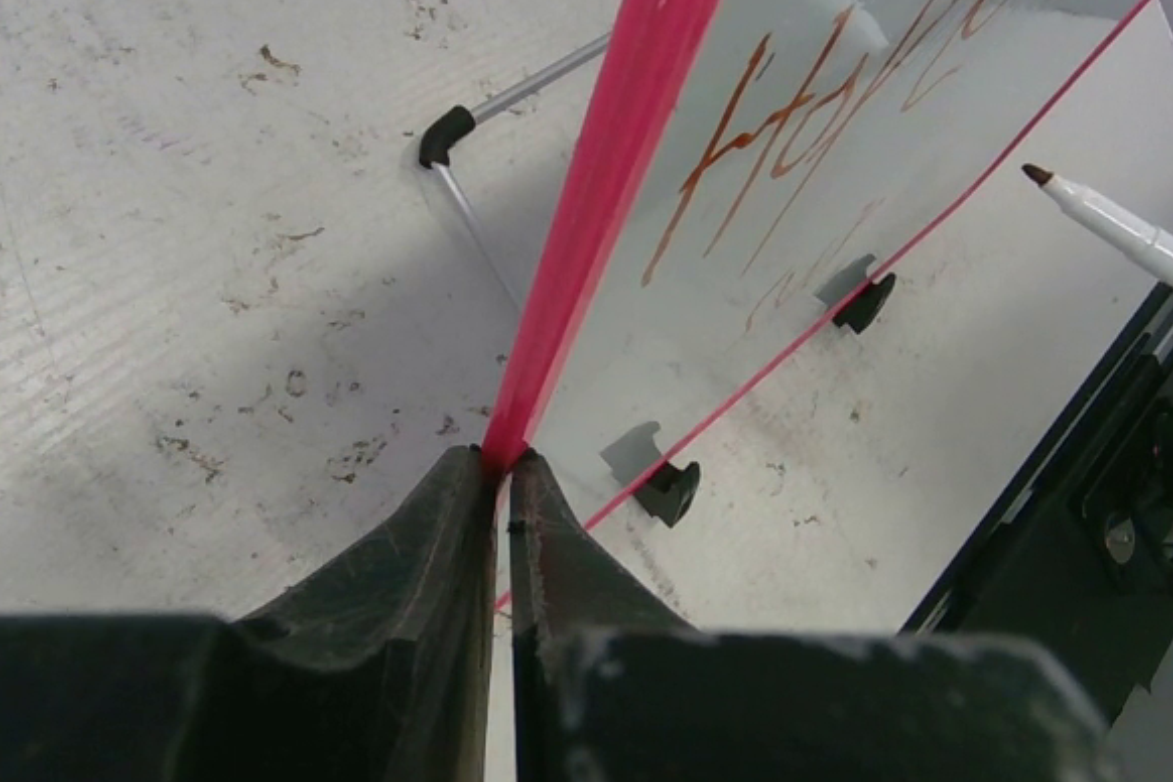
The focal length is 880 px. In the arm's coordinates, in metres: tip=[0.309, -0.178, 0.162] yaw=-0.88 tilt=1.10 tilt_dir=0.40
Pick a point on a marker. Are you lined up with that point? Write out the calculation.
Marker: pixel (1153, 248)
Going straight down, the gripper lands at: (283, 478)
Gap right in the image ≈ 0.167 m
Gap up in the image ≈ 0.056 m
Image right, in the arm's axes = (cos(yaw), sin(yaw)) = (cos(-0.88), sin(-0.88)) = (0.637, -0.771)
Image up, in the arm's axes = (-sin(yaw), cos(yaw)) = (0.771, 0.637)
Move = gap right × image right + gap up × image up = 0.167 × (0.637, -0.771) + 0.056 × (0.771, 0.637) = (0.150, -0.093) m
Target = tip + move = (0.309, -0.178) + (0.150, -0.093) = (0.459, -0.271) m
Length of the move = √(0.150² + (-0.093)²) = 0.176 m
Lined up (within 0.02 m)? 0.176 ≥ 0.02, so no
